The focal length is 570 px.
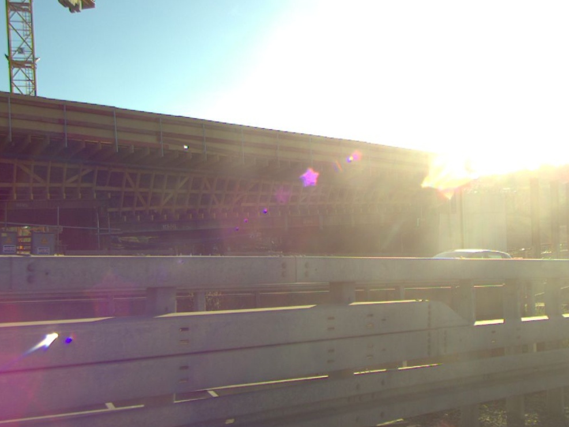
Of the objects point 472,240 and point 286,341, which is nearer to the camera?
point 286,341

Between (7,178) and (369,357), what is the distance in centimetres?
1875

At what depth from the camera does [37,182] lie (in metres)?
20.3

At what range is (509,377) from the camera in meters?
4.70

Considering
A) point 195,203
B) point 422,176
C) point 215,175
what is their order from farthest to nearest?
point 422,176, point 215,175, point 195,203

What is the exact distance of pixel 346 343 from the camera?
3483 millimetres

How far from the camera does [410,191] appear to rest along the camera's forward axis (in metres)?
34.8

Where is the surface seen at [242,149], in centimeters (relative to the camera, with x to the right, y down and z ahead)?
(-172, -248, 2295)

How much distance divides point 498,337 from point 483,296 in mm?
9540

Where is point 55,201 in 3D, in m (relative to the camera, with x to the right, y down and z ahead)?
(-8.55, -0.48, 20.27)

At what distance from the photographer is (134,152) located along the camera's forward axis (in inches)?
812

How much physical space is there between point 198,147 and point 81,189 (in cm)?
569

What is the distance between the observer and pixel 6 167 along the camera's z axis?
20957 mm

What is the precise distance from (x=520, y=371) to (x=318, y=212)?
23.6 meters

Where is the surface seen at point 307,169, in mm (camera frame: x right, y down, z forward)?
(953, -1868, 25910)

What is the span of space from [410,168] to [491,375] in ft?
83.0

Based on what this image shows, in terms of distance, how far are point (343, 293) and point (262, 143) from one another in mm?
20167

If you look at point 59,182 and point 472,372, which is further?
point 59,182

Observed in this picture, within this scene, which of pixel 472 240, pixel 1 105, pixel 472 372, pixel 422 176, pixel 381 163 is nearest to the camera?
pixel 472 372

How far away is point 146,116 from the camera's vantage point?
66.5 feet

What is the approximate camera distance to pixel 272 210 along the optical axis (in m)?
27.0

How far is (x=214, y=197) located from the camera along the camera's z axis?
82.4ft
